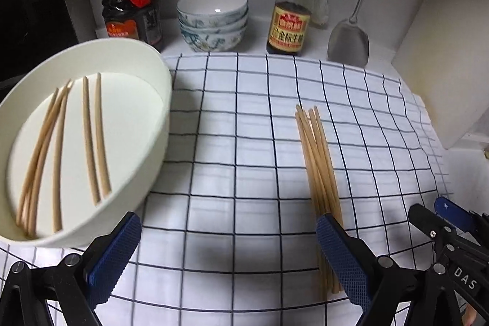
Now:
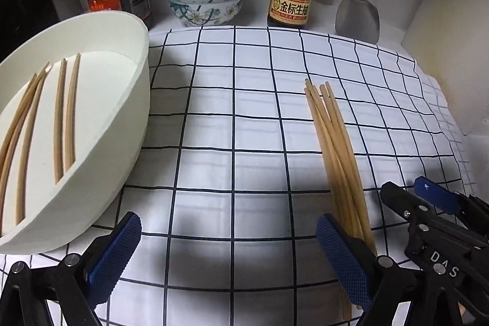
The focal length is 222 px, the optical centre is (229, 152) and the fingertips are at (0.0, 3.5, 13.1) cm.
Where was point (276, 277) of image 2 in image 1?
[267, 264]
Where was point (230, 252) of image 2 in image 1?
[232, 244]
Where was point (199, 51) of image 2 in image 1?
[207, 77]
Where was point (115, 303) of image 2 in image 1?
[141, 285]
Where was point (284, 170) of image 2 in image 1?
[275, 182]
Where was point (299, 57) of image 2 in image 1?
[292, 84]
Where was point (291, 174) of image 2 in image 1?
[281, 185]
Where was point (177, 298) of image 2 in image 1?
[192, 279]
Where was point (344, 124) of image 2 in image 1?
[327, 144]
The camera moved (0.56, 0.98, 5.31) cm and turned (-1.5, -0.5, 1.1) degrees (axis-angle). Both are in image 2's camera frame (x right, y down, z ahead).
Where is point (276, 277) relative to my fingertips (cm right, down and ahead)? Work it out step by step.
Match in image 1: (267, 264)
Lens distortion: too large to triangulate
Depth: about 14.2 cm
Right of the camera: about 3.5 cm
Down from the camera: about 9.2 cm
Offset = (right, down, depth) - fingertips = (3.5, 9.2, 14.2) - (0.0, 3.5, 13.1) = (3.5, 5.7, 1.1) cm
Between the fingers? no
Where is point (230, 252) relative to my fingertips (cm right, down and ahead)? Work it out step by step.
Match in image 1: (232, 244)
Lens distortion: small
With the camera's turn undone = (232, 244) rotated by (1.5, 0.5, -1.1) degrees = (236, 237)
Shift in y = 237 - 252 = -15 px
Pixels from centre = 237 - 152 = 85 px
Depth = (focal length * move down - pixels from centre * move ahead) / shift = (222 * 0.98 - 85 * 5.31) / (-15) = (217.56 - 451.35) / (-15) = -233.79 / (-15) = 15.6 cm
Right of the camera: about 0.1 cm
Down from the camera: about 7.6 cm
Offset = (right, down, depth) - fingertips = (0.1, 7.6, 15.6) - (0.0, 3.5, 13.1) = (0.1, 4.1, 2.5) cm
Between the fingers? no
